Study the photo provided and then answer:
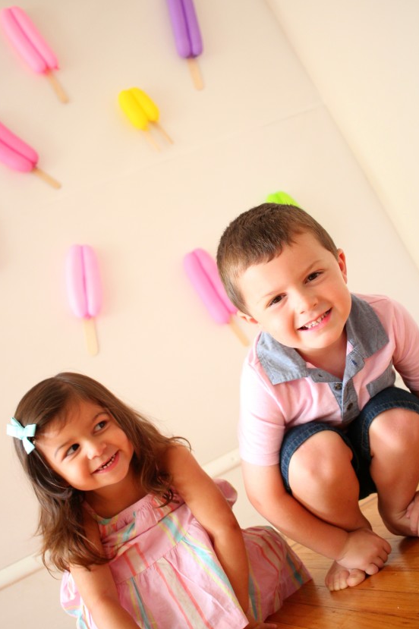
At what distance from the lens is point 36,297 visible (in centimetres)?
156

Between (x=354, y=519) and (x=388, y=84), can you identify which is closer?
(x=354, y=519)

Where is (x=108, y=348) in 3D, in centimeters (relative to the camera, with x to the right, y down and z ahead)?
(-24, 8, 159)

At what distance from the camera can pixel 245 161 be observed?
1.77 meters

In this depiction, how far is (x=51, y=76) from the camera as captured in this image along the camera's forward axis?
167 cm

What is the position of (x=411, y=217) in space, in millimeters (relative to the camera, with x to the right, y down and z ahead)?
(534, -256, 1732)

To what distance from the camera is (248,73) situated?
1.82 meters

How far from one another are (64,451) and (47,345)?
57 centimetres

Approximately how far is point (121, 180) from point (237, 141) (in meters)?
0.34

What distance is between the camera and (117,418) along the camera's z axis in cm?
108

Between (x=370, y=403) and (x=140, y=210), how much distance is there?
889 millimetres

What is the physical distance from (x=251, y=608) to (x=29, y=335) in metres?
0.83

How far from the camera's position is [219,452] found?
1.63 m

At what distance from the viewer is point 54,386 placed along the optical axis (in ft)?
3.51

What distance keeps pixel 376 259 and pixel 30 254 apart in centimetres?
92

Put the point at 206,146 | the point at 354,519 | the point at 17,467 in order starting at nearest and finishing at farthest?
the point at 354,519, the point at 17,467, the point at 206,146

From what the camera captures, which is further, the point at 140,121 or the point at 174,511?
the point at 140,121

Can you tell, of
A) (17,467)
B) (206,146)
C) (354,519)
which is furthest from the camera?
(206,146)

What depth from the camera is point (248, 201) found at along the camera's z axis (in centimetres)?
175

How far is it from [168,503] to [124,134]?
1006mm

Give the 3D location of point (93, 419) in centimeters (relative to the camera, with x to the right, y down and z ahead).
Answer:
(-19, 17, 105)

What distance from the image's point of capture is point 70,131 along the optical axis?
166 cm

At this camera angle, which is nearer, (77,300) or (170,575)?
(170,575)
